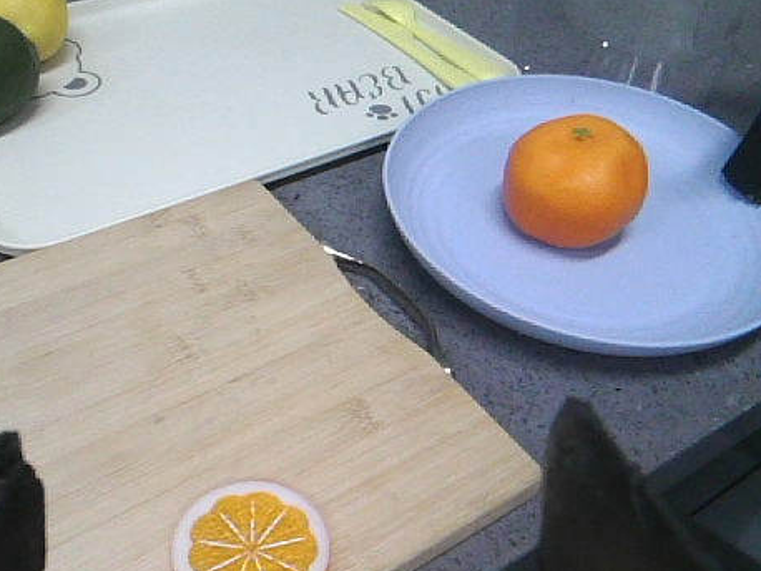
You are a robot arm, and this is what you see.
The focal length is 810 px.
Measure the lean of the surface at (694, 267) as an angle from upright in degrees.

89°.

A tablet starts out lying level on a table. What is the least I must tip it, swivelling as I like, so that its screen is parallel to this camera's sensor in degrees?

47°.

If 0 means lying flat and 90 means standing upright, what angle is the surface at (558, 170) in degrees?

48°.

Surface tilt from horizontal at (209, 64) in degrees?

0°.

